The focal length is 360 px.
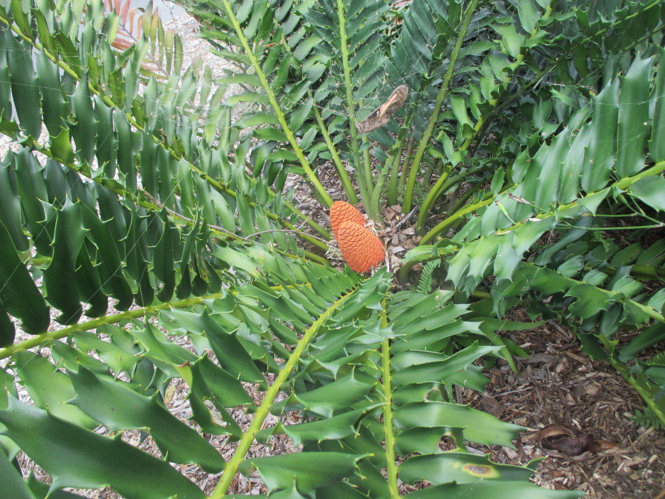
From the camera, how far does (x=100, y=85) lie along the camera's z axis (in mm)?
843

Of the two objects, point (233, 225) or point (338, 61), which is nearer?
point (233, 225)

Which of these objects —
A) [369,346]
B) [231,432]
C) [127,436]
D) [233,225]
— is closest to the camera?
[231,432]

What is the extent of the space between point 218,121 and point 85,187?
0.46 meters

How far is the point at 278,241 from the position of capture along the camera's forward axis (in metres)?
0.93

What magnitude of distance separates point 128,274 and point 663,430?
1029 mm

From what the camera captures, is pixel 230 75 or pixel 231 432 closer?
pixel 231 432

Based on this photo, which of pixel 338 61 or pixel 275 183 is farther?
pixel 275 183

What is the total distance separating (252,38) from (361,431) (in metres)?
1.06

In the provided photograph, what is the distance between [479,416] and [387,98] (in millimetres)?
792

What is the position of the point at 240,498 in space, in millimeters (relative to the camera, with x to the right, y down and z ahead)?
(-83, 224, 327)

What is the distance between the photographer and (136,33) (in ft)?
3.68

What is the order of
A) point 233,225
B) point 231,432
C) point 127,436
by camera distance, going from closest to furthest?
point 231,432 → point 233,225 → point 127,436

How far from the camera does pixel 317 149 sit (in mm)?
1123

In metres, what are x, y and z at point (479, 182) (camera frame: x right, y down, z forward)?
(0.44, -0.20, 1.10)

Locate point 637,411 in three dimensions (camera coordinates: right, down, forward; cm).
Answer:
(59, 32, 71)

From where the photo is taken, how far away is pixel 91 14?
891 mm

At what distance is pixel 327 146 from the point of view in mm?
1125

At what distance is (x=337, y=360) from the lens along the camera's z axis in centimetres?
43

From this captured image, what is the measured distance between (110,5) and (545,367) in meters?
1.53

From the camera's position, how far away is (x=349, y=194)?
1.20m

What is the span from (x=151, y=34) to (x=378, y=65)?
2.18 feet

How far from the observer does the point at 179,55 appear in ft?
3.30
